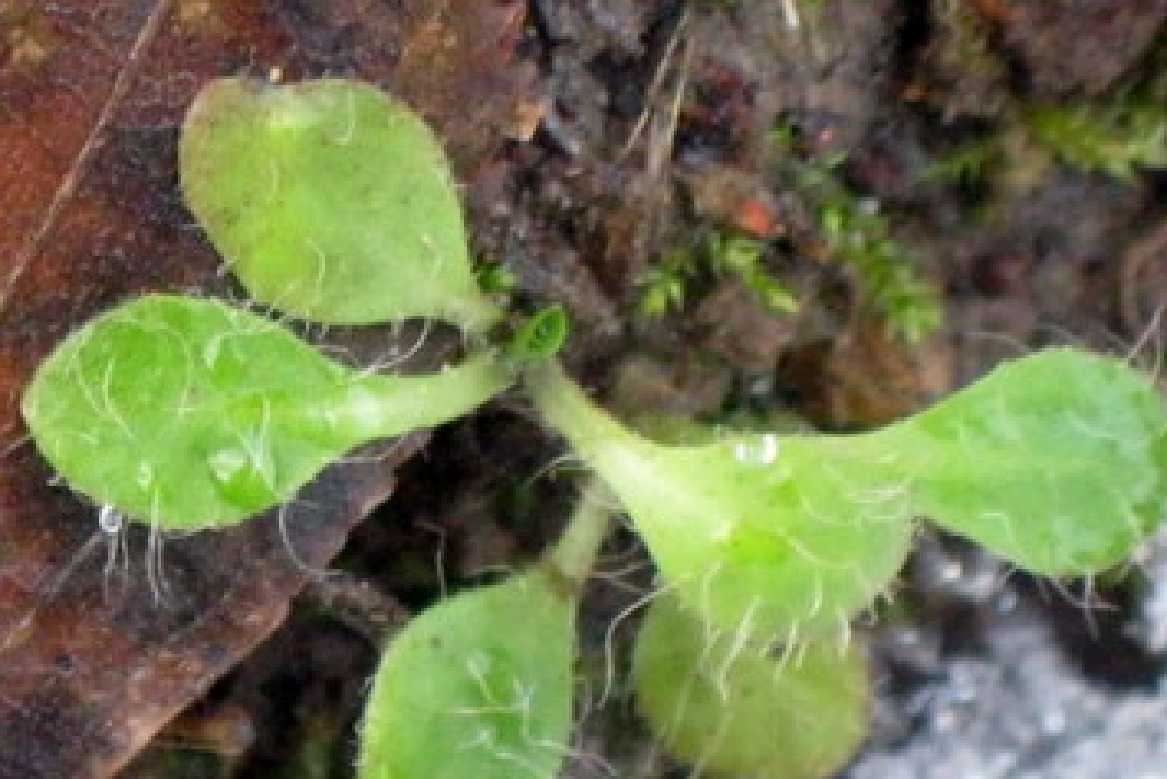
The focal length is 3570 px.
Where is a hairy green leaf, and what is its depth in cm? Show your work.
Position in the image: (218, 409)
Edge pixels: (21, 415), (501, 386)
Span in the image = √((501 - 21)² + (415 - 386)²) = 481 px
Physical span ≈ 1.6 cm
Depth = focal length × physical span / span in the image = 3570 × 1.6 / 481 = 11.9 cm
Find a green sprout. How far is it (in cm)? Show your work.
Position in the image: (691, 504)
Edge pixels: (70, 336), (1116, 563)
Span in the image = √((1116 - 70)² + (563 - 336)²) = 1070 px
Physical span ≈ 3.7 cm
Depth = focal length × physical span / span in the image = 3570 × 3.7 / 1070 = 12.3 cm
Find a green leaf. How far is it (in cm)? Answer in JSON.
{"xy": [879, 484], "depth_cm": 12.2}
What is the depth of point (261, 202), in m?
0.117
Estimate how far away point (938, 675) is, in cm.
13.8
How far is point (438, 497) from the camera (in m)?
0.129
